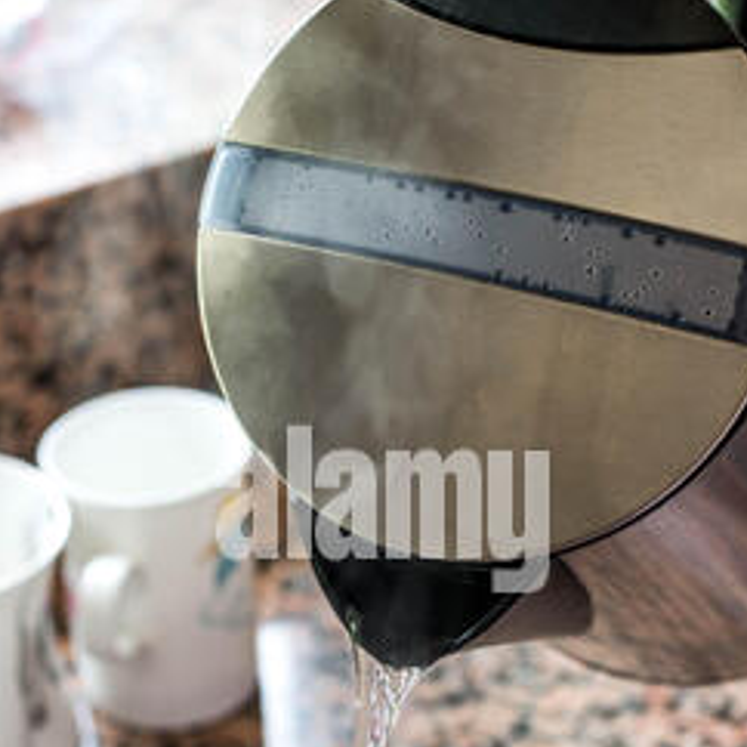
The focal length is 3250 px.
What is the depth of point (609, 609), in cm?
83.6
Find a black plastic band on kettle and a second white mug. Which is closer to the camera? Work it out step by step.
Black plastic band on kettle: at (504, 242), depth ≈ 76.9 cm
Second white mug: at (155, 554), depth ≈ 107.3 cm
Compare the depths: 76.9 < 107.3
Closer to the camera: black plastic band on kettle
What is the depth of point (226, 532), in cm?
107.8
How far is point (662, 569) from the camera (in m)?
0.81
